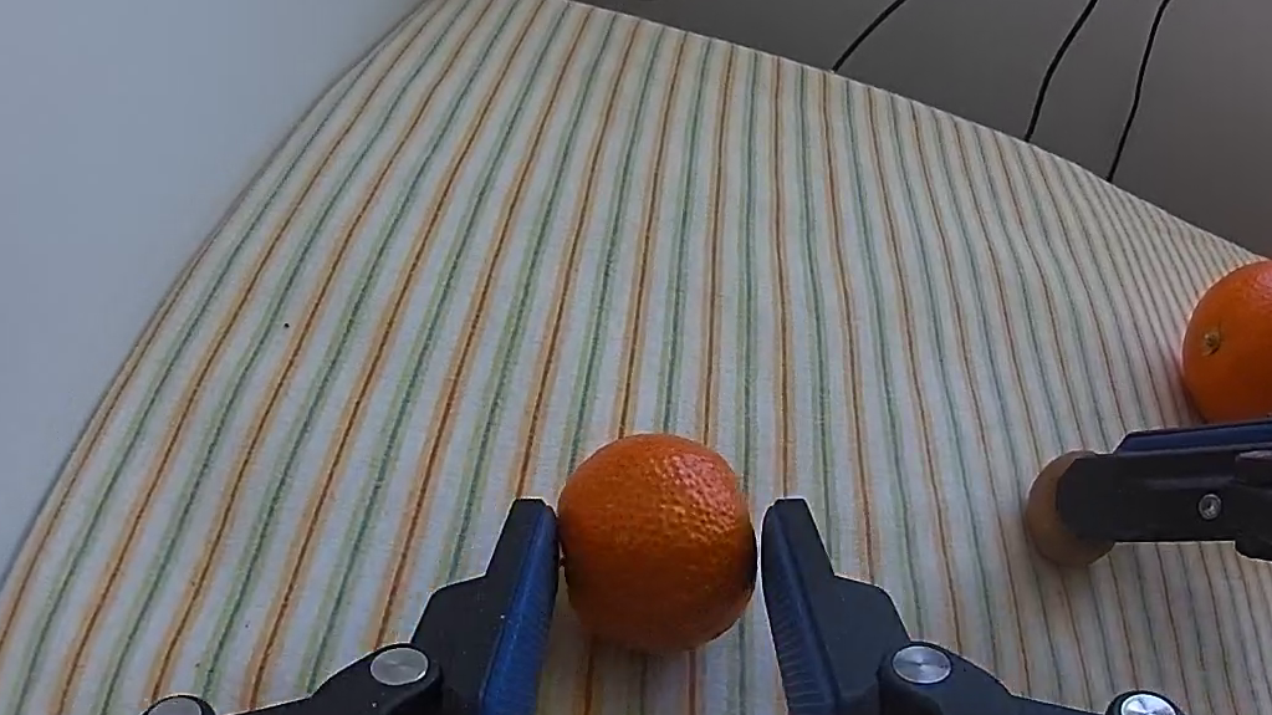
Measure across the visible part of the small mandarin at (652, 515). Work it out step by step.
Real size ≈ 3.5 cm
Opposite edges: (640, 433), (674, 653)
Size in the image = sqrt((674 - 640)^2 + (653 - 433)^2) = 223 px
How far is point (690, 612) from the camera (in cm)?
10.7
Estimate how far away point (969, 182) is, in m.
0.254
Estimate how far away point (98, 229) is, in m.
0.116
